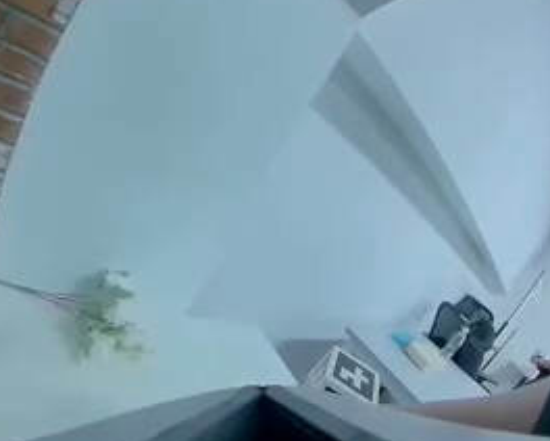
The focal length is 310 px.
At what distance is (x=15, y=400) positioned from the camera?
0.909 feet

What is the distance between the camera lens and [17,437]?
242 millimetres

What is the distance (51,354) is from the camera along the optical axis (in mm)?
367

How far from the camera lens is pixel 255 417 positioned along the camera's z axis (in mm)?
91

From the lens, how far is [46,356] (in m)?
0.359

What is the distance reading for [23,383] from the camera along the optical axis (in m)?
0.303
